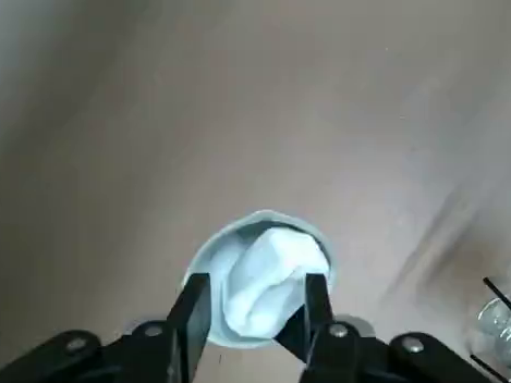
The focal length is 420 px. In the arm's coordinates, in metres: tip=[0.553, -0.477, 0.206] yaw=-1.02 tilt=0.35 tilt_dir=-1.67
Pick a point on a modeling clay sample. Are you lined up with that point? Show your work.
Modeling clay sample: at (262, 282)
Where the gripper would land: (259, 296)
Offset right in the image ~ 0.001 m
Offset up in the image ~ 0.007 m
Image right, in the arm's axes = (cos(yaw), sin(yaw)) = (cos(-1.02), sin(-1.02)) = (0.523, -0.852)
Image up, in the arm's axes = (-sin(yaw), cos(yaw)) = (0.852, 0.523)
Move = offset right * image right + offset up * image up = 0.001 * (0.523, -0.852) + 0.007 * (0.852, 0.523) = (0.006, 0.003) m
Target = tip + move = (0.553, -0.477) + (0.006, 0.003) = (0.559, -0.474) m
Distance to move = sqrt(0.006**2 + 0.003**2) = 0.007 m
Lined up (within 0.02 m)? 0.007 < 0.02, so yes
